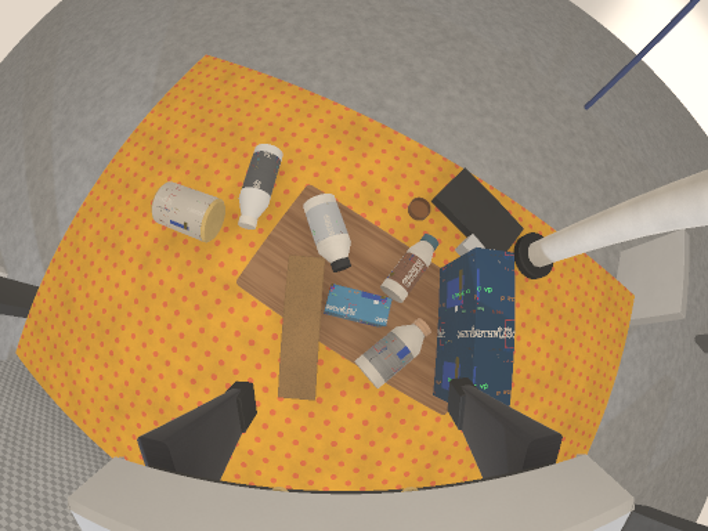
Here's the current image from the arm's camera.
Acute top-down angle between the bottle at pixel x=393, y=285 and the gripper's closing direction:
51°
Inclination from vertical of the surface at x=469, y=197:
90°
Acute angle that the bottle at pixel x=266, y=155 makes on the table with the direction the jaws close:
79°
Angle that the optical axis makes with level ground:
76°
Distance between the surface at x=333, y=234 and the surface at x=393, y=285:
0.117 meters
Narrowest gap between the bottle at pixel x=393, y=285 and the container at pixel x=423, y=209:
0.033 meters
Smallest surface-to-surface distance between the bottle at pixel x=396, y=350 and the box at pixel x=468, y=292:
0.022 meters
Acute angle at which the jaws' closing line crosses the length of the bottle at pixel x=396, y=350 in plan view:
37°
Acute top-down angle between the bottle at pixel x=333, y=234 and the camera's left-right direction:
70°
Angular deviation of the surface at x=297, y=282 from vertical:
90°
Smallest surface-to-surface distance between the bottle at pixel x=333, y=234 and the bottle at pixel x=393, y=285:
0.055 meters
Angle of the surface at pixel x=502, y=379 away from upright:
90°
